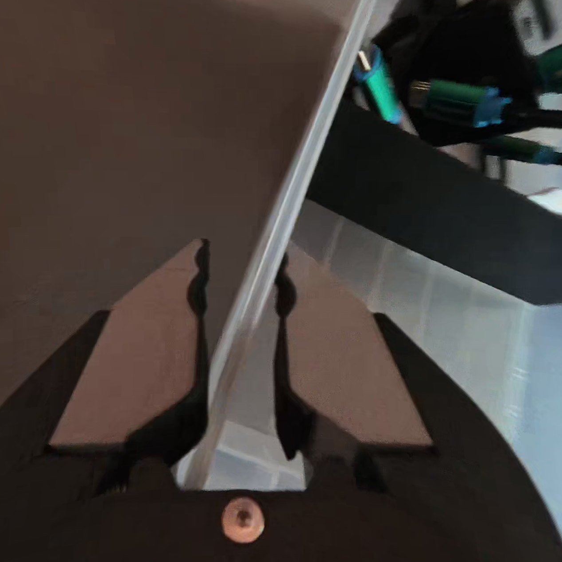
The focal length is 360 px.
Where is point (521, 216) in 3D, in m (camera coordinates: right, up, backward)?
(0.105, 0.029, -0.172)

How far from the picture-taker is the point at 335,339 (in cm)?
8.8

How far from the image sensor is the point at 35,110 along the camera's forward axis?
17.3cm

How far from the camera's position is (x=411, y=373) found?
3.22 inches

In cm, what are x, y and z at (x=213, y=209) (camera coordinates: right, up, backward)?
(-4.0, 4.1, -19.7)

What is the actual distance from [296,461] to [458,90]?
7.63 inches

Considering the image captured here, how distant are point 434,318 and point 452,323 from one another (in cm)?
1.3

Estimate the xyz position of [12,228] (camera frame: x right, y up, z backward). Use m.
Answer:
(-0.133, 0.026, -0.161)

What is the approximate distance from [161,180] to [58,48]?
93mm

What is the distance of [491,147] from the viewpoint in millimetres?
216

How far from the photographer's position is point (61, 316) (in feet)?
0.532

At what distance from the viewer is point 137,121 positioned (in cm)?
19.1

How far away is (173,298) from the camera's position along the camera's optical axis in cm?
9.6

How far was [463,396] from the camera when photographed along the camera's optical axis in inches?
3.08

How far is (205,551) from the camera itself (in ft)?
0.152
